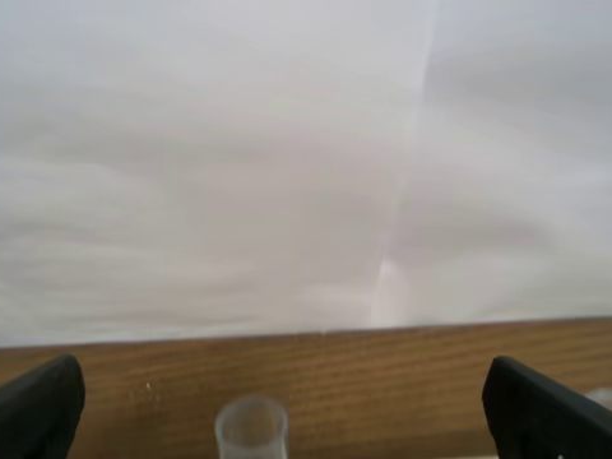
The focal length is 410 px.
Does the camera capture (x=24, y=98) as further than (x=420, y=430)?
No

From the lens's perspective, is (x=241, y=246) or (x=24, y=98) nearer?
(x=24, y=98)

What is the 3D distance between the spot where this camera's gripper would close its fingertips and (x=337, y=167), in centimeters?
15.4

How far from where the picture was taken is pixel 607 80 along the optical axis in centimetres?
23.0

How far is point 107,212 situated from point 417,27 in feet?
0.615

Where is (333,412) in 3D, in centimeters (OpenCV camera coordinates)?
(1.6, 10.6, 24.0)

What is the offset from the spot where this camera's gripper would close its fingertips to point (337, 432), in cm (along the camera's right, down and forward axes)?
(2.3, 7.7, 13.3)

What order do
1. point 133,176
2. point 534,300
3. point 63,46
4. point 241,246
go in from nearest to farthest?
point 63,46, point 133,176, point 241,246, point 534,300

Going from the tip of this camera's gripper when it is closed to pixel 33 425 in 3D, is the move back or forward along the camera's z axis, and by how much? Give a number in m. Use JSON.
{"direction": "back", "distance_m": 0.018}

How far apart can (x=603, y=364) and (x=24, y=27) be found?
1.262ft

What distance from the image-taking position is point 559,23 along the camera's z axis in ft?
0.688

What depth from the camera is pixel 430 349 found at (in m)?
0.285

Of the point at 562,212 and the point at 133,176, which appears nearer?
the point at 133,176

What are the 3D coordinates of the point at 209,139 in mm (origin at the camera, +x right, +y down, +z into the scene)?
(-50, -47, 212)

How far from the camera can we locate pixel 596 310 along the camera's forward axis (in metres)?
0.318

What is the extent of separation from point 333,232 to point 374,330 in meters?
0.088

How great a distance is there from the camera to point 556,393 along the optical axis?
7.6 centimetres

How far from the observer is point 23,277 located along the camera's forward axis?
0.240m

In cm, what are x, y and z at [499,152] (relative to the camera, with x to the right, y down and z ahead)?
(10.9, -4.4, 24.1)

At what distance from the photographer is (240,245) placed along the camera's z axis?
0.247 metres

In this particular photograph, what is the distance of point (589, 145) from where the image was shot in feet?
0.816

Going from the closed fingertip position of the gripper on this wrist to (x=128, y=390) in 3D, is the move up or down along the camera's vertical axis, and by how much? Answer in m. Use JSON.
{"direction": "down", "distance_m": 0.062}

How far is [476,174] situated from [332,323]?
0.133 metres

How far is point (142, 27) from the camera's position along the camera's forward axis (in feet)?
0.595

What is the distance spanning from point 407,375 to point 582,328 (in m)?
0.146

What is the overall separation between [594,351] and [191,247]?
0.280 meters

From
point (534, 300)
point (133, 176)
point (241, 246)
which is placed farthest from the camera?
point (534, 300)
